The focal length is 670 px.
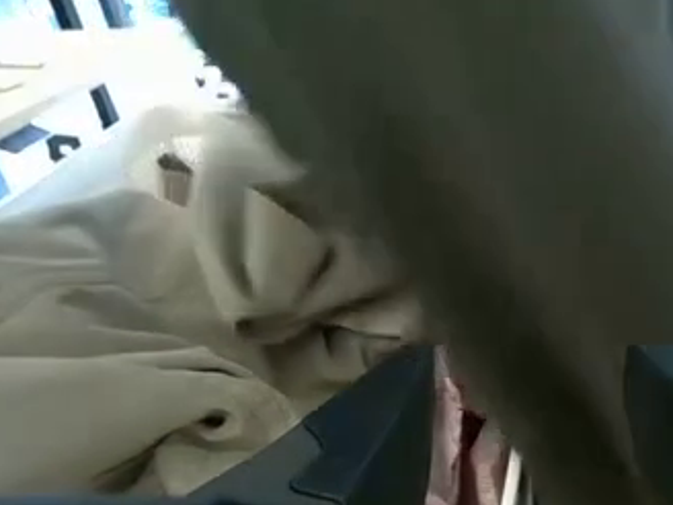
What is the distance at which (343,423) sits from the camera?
0.250 ft

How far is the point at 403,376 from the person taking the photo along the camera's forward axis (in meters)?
0.089

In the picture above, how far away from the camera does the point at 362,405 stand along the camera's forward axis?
8.0cm

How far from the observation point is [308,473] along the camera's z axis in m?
0.065

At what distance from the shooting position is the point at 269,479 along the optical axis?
65mm

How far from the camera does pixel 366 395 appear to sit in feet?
0.276
